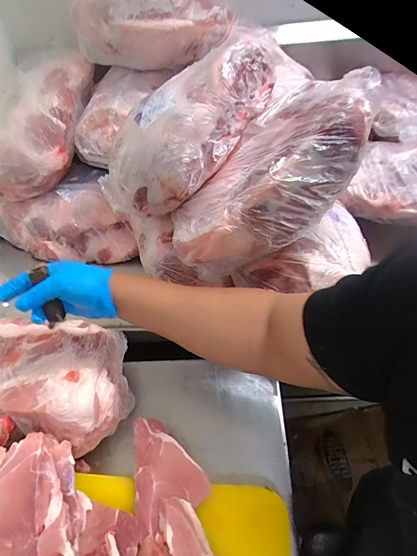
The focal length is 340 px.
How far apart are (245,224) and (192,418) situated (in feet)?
1.09

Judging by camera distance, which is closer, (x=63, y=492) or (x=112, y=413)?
(x=63, y=492)

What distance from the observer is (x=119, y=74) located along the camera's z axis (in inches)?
28.24

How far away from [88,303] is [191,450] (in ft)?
0.92

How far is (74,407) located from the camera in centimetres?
47.1

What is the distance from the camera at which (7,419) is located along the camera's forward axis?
46.5 cm

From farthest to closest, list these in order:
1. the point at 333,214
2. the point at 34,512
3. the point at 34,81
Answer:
the point at 34,81 → the point at 333,214 → the point at 34,512

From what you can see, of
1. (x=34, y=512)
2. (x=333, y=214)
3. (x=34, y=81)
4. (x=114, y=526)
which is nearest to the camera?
(x=34, y=512)

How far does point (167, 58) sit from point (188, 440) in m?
0.70

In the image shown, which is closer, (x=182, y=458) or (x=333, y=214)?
(x=182, y=458)

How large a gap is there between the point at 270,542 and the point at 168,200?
1.577ft

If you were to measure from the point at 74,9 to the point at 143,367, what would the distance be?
707mm

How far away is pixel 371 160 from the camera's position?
27.12 inches

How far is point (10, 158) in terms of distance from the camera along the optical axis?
60.8cm

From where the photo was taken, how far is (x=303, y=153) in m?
0.43

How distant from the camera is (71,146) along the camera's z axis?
670mm

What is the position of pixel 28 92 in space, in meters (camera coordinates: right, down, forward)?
(-0.340, -0.350, 0.646)

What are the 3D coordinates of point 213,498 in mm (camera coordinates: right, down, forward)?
(7, 300, 464)

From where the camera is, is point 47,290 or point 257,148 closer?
point 47,290

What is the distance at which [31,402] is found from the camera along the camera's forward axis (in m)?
0.47

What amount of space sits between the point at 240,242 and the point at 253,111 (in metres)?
0.23

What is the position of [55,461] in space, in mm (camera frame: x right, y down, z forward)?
(-194, 234, 435)

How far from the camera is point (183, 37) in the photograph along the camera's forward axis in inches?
24.05
